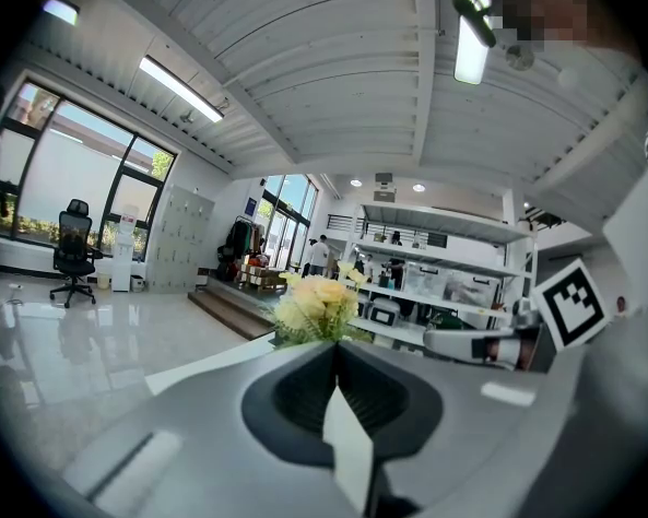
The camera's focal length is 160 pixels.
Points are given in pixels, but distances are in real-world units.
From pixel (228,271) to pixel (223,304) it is 1.01 m.
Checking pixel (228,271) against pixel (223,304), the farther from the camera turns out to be pixel (228,271).
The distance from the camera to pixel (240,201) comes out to 3.65 m.
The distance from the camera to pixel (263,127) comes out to 1.74 m.
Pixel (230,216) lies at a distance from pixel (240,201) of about 0.48 m.
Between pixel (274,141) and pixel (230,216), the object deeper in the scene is pixel (230,216).
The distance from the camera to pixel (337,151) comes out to 2.23 m.
